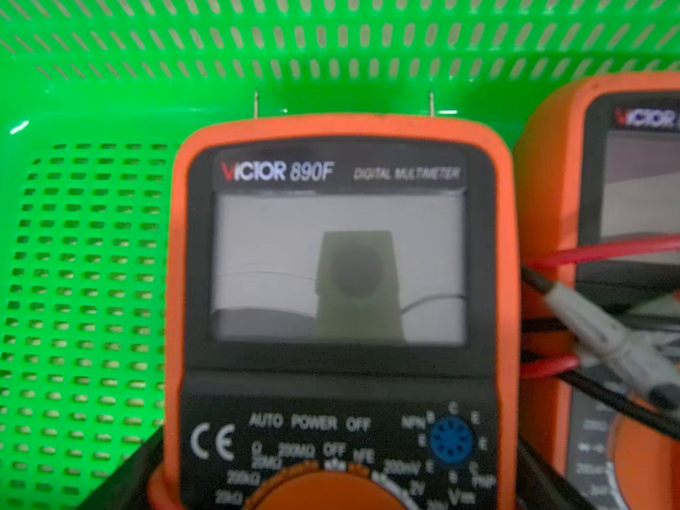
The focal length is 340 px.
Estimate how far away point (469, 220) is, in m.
0.065
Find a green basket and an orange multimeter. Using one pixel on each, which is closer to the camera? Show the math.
Green basket: pixel (46, 69), depth ≈ 13.5 cm
Orange multimeter: pixel (295, 294), depth ≈ 6.6 cm
Depths: 6.6 < 13.5
Closer to the camera: orange multimeter
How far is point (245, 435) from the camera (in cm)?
6.2
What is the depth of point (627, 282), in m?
0.087
